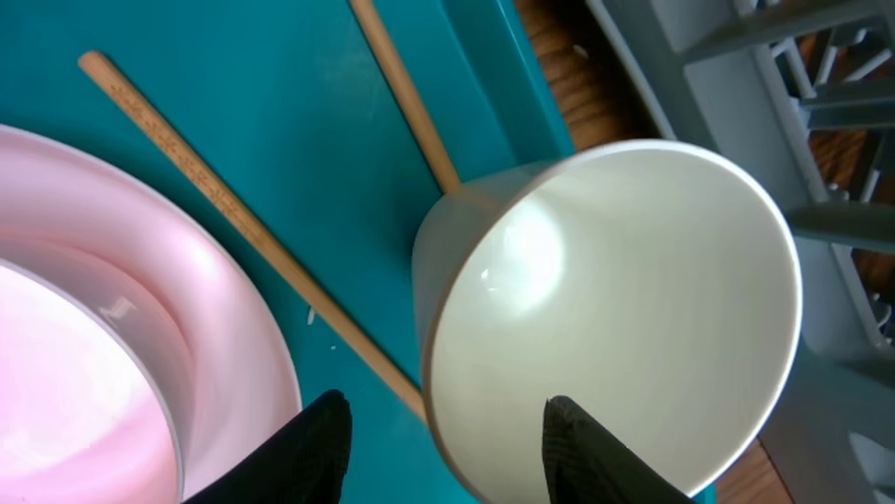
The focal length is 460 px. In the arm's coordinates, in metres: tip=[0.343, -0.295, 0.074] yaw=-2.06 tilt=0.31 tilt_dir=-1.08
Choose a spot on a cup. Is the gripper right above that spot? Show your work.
Cup: pixel (604, 338)
Going straight down, the gripper lands at: (411, 303)
Gap right in the image ≈ 0.056 m
Gap up in the image ≈ -0.001 m
Image right, in the arm's axes = (cos(yaw), sin(yaw)) = (cos(-2.06), sin(-2.06)) = (-0.470, -0.883)
Image up, in the arm's axes = (-sin(yaw), cos(yaw)) = (0.883, -0.470)
Move = gap right · image right + gap up · image up = 0.056 · (-0.470, -0.883) + (-0.001) · (0.883, -0.470) = (-0.027, -0.049) m
Target = tip + move = (0.343, -0.295) + (-0.027, -0.049) = (0.316, -0.344) m
Length of the move = √((-0.027)² + (-0.049)²) = 0.056 m
Lined up (within 0.02 m)? 0.056 ≥ 0.02, so no
